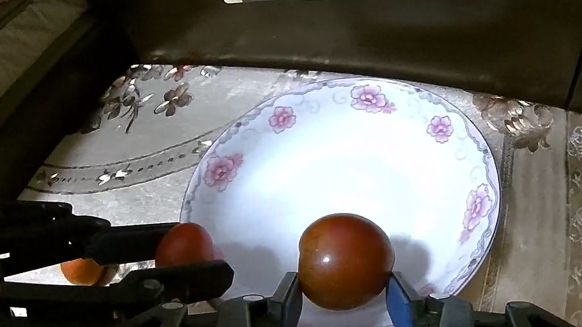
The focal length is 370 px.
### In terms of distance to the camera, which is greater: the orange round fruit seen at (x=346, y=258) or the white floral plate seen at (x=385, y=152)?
white floral plate

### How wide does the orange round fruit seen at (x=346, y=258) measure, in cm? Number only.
3.6

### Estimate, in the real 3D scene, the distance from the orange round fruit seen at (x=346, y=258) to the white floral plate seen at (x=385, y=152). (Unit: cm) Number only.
12.4

